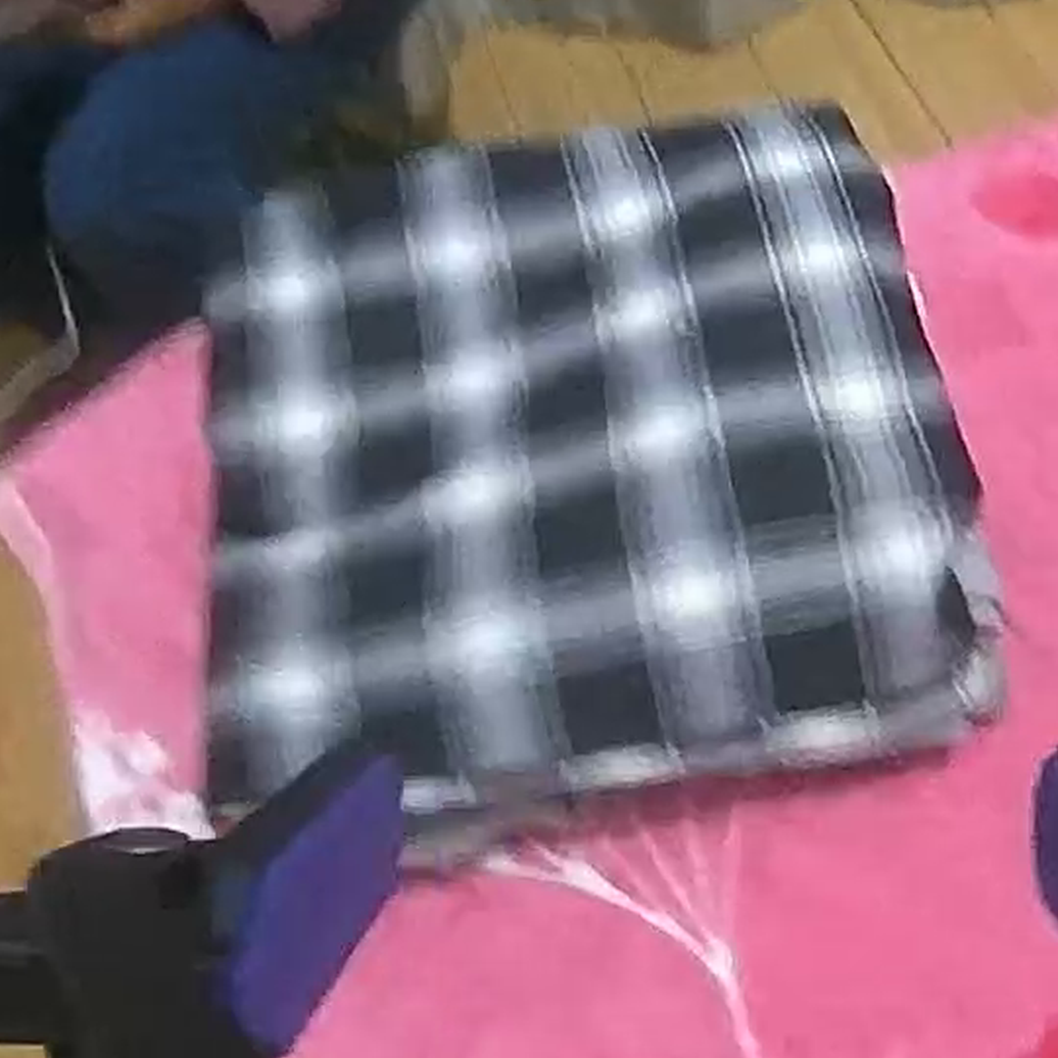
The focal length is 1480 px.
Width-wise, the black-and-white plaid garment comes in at 24.9 cm.
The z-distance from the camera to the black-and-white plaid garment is 46.1 cm.
